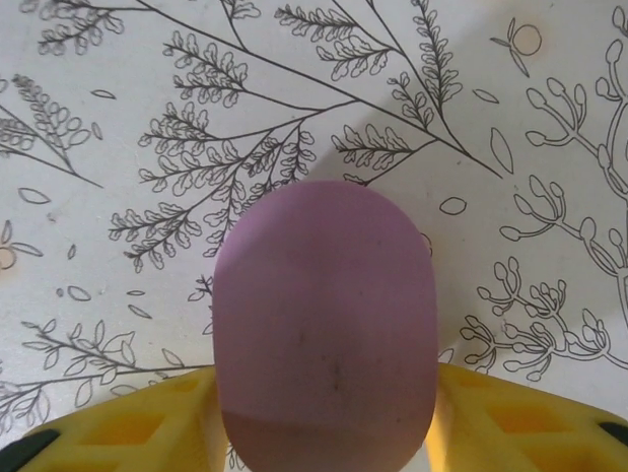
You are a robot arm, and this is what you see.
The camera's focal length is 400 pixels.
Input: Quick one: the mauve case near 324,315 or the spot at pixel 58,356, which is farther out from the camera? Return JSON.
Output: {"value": "spot at pixel 58,356"}
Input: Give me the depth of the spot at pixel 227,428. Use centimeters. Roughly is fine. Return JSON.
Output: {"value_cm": 8}
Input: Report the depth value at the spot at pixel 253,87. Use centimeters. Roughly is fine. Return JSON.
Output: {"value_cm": 9}
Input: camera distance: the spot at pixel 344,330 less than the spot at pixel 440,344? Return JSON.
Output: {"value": true}
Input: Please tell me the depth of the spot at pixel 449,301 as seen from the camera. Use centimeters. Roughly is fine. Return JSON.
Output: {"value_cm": 10}
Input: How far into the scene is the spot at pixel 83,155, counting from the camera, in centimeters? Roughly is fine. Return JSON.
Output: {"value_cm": 9}
